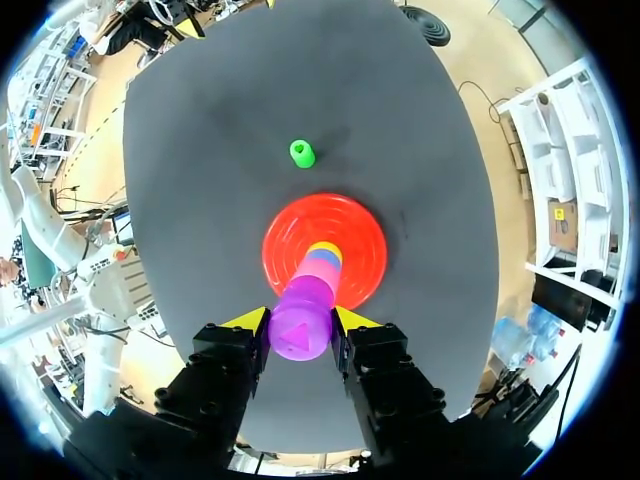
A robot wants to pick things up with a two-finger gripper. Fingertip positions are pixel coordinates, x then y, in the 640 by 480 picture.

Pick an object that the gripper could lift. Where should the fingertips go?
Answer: [[288, 164], [319, 148]]

